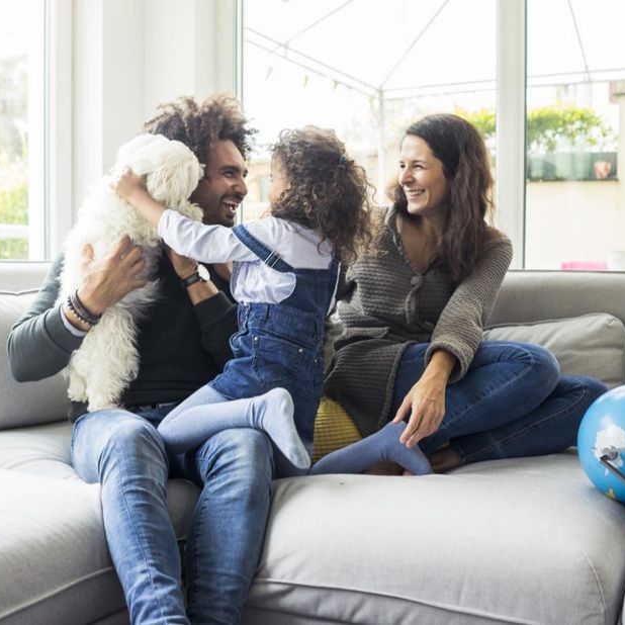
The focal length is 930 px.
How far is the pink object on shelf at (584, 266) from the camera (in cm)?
288.5
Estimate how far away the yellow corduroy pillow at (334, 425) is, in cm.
208.6
